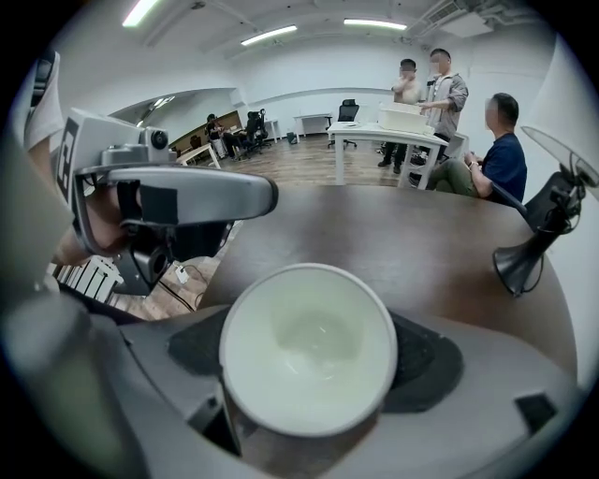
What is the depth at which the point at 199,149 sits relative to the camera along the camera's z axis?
6.968 feet

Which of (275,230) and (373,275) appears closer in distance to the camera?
(373,275)

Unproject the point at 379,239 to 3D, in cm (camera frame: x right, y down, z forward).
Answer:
(10.8, 0.1, 19.7)

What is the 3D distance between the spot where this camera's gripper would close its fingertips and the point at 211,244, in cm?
9.7

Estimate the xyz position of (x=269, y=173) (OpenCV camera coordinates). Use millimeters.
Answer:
(-700, -1225, 2425)

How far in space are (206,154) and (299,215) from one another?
6.64 meters

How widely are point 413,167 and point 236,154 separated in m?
4.23

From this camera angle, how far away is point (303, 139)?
3785 mm

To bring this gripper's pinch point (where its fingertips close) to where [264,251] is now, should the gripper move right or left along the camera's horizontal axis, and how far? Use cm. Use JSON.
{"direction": "left", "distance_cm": 5.8}

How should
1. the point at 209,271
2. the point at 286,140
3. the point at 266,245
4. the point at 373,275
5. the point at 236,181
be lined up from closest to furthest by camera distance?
the point at 236,181 → the point at 373,275 → the point at 266,245 → the point at 209,271 → the point at 286,140

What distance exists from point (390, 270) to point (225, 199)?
0.19m

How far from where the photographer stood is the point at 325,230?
8.77 inches

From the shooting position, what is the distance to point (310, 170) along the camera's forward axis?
227.0cm

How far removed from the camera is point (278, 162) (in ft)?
8.99

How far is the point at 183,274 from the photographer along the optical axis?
1.03m

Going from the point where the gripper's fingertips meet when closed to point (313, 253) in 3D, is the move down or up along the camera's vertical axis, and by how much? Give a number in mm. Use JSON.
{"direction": "up", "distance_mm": 34}

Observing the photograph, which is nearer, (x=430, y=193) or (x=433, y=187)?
(x=430, y=193)

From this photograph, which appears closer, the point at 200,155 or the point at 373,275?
the point at 373,275

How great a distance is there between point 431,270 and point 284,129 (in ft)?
17.65

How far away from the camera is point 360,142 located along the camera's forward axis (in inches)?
120.57

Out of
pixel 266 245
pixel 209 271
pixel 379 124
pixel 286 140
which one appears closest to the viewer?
pixel 266 245

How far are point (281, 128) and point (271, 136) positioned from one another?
0.41 meters

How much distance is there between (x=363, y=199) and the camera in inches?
10.26

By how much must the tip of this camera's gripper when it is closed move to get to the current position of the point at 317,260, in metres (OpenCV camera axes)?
(0.022, -0.025, 0.083)

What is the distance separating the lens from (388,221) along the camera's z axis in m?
0.22

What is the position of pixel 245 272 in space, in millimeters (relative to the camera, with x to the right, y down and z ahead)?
(-88, 48, 191)

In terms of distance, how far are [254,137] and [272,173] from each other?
172.7 cm
